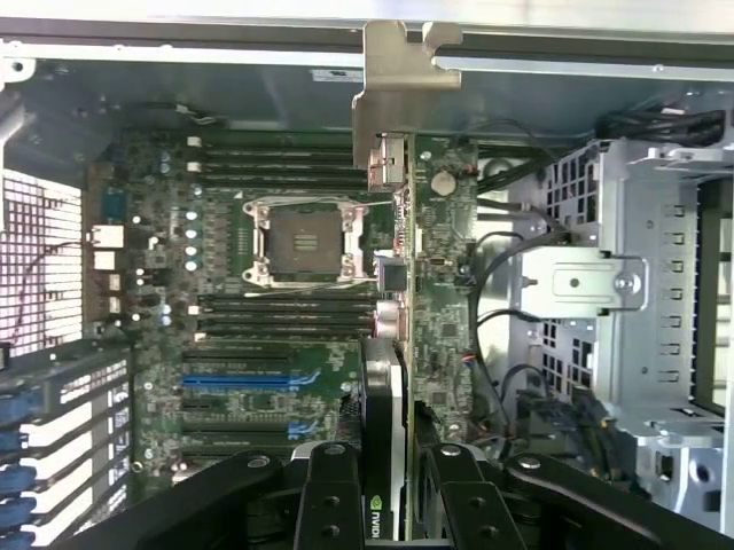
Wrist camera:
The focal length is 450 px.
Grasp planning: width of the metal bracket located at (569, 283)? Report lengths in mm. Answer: 47 millimetres.
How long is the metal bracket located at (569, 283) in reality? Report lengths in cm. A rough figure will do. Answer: 9 centimetres.
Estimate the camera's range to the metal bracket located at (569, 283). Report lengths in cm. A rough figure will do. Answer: 30 centimetres.
